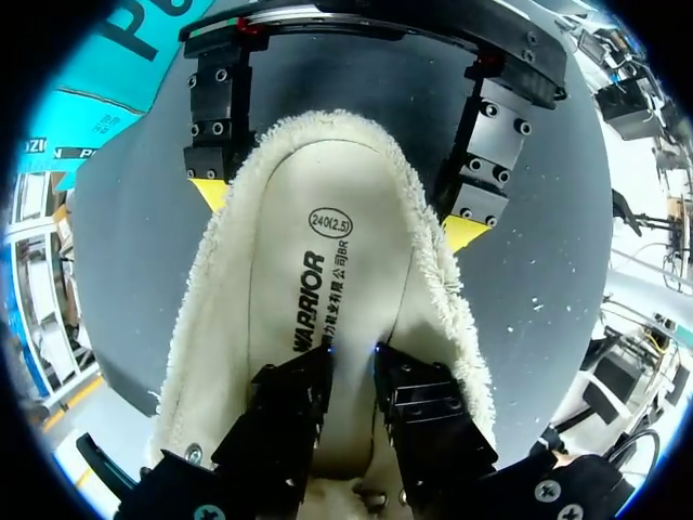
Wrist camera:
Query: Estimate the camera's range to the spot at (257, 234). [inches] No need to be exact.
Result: 4 inches
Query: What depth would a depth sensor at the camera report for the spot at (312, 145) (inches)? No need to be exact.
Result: 3 inches
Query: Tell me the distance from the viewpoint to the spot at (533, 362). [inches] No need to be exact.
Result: 5 inches
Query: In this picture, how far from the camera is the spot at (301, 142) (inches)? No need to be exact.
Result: 3 inches
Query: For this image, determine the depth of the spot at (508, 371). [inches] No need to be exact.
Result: 5 inches
